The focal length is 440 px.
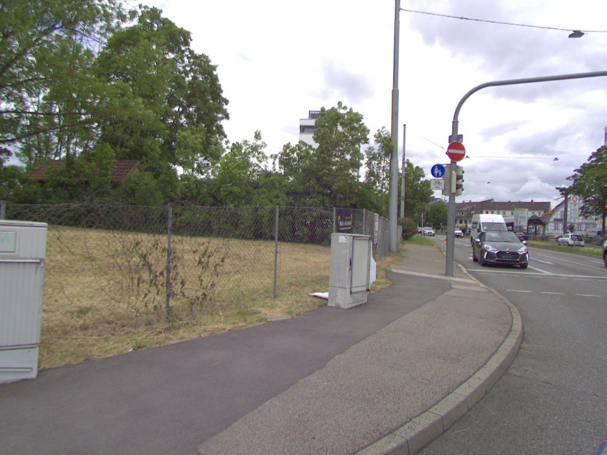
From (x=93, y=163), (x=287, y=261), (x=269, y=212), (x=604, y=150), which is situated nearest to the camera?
(x=287, y=261)

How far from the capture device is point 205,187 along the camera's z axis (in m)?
21.8

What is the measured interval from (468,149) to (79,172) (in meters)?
20.0

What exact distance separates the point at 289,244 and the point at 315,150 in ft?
15.6

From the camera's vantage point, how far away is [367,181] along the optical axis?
1956 centimetres

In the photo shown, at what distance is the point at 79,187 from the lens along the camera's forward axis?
23.4 m

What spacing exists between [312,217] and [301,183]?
1.75 meters

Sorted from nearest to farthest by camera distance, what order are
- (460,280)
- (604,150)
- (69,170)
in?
1. (460,280)
2. (69,170)
3. (604,150)

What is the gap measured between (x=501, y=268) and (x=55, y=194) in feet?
71.7

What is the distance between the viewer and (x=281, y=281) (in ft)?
27.8

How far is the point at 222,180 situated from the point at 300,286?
1443cm

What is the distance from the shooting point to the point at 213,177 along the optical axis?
21806 mm

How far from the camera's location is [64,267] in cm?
821

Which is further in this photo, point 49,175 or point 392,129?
point 49,175

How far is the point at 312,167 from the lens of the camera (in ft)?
65.7

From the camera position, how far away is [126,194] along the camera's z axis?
22856 mm

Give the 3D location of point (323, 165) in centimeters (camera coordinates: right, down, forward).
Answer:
(89, -272, 2022)

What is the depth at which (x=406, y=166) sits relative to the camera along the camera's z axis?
2018 inches

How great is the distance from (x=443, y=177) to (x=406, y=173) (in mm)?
38840

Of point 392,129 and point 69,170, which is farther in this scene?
point 69,170

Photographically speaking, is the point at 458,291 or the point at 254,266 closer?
the point at 458,291

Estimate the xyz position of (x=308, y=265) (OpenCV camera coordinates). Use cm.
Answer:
(12, 96, 1176)

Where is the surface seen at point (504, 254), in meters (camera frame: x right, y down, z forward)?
(7.95, 1.02, 18.44)
